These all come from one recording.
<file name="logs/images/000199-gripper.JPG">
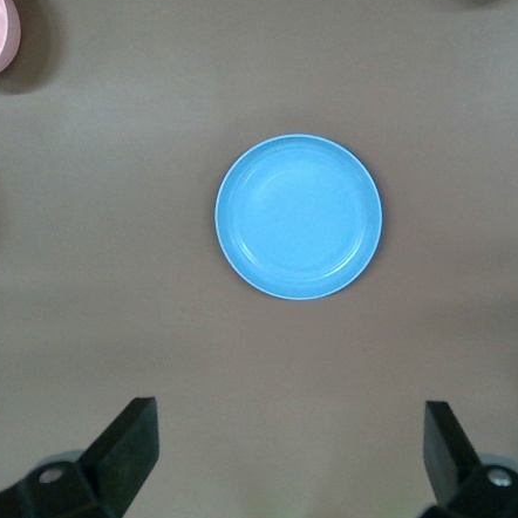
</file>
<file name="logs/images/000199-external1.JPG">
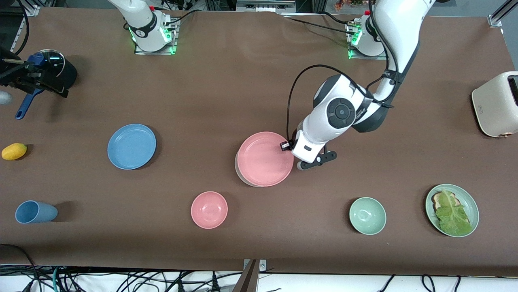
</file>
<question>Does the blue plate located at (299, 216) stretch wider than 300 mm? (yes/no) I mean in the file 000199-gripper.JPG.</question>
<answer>No</answer>
